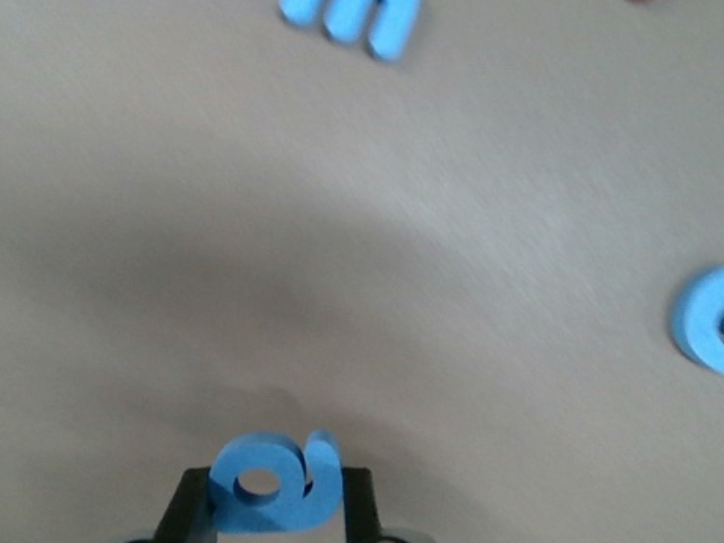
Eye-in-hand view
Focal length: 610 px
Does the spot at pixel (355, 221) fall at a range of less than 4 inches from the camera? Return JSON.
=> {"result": false}
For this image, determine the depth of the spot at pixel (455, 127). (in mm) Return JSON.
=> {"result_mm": 183}
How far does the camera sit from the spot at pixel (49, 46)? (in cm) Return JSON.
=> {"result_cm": 17.8}
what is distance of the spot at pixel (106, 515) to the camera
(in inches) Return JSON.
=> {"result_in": 7.4}
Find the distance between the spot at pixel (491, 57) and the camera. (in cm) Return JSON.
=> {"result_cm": 18.2}
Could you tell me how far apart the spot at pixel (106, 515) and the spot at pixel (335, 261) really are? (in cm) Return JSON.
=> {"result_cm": 10.9}
